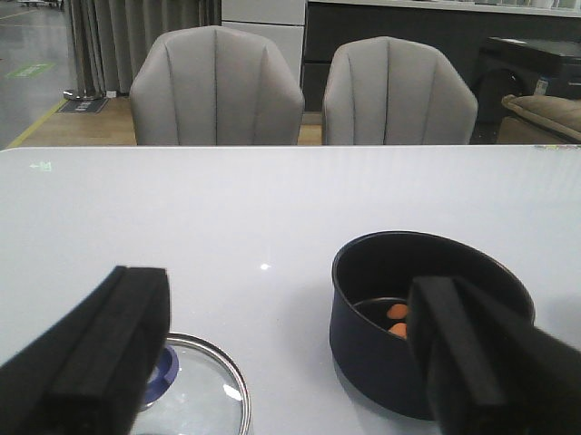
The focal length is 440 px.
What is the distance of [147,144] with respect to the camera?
1194 millimetres

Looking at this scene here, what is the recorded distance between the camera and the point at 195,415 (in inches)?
14.03

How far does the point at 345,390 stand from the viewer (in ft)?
1.26

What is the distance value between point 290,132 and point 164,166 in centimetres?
53.2

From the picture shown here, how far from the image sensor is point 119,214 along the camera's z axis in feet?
2.07

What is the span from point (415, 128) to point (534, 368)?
135.8cm

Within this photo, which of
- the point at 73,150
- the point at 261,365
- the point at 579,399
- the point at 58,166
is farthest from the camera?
the point at 73,150

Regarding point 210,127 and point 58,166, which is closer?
point 58,166

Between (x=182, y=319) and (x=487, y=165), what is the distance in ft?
2.27

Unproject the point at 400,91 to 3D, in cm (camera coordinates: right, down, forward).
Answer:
(33.0, -32.1, 134.5)

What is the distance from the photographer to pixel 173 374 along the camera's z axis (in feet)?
1.07

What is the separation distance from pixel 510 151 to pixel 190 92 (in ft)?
2.71

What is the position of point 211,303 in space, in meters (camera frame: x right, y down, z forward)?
(-0.084, 0.113, 0.474)

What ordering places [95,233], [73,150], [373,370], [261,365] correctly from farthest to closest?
1. [73,150]
2. [95,233]
3. [261,365]
4. [373,370]

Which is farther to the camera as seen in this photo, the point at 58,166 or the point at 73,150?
the point at 73,150

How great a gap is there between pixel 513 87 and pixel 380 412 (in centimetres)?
191.8

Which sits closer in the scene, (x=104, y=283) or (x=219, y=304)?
(x=104, y=283)

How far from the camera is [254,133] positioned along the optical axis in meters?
1.30

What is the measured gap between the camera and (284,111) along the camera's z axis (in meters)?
1.24

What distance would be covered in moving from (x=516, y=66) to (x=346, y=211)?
5.416 feet

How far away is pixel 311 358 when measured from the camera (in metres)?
0.41

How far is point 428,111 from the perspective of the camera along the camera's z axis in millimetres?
1345

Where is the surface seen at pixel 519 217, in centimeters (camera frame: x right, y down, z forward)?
(35.6, 3.1, 70.0)
